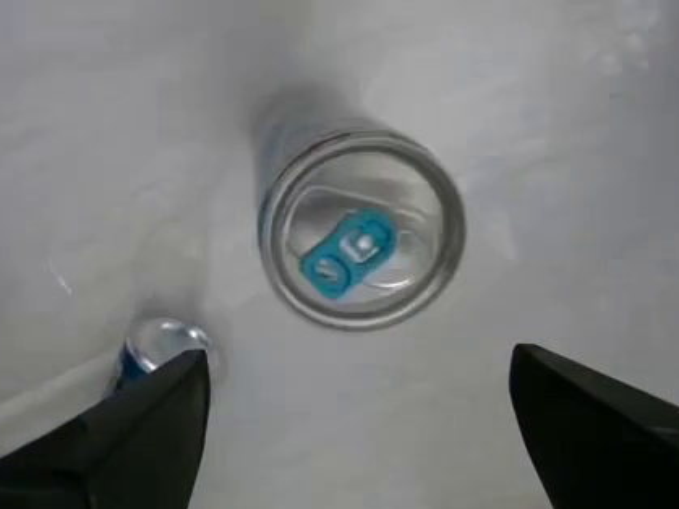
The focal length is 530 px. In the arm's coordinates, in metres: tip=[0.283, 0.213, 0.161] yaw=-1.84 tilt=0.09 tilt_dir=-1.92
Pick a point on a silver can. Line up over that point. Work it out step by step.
Silver can: at (363, 218)
Where the gripper would land: (340, 322)
Offset right in the image ≈ 0.005 m
Offset up in the image ≈ 0.028 m
Image right, in the arm's axes = (cos(yaw), sin(yaw)) = (cos(-1.84), sin(-1.84)) = (-0.266, -0.964)
Image up, in the arm's axes = (-sin(yaw), cos(yaw)) = (0.964, -0.266)
Move = offset right × image right + offset up × image up = 0.005 × (-0.266, -0.964) + 0.028 × (0.964, -0.266) = (0.026, -0.012) m
Target = tip + move = (0.283, 0.213) + (0.026, -0.012) = (0.309, 0.201) m
Length of the move = √(0.026² + (-0.012)²) = 0.029 m
Lined up before the move (within 0.02 m)? 0.029 ≥ 0.02, so no
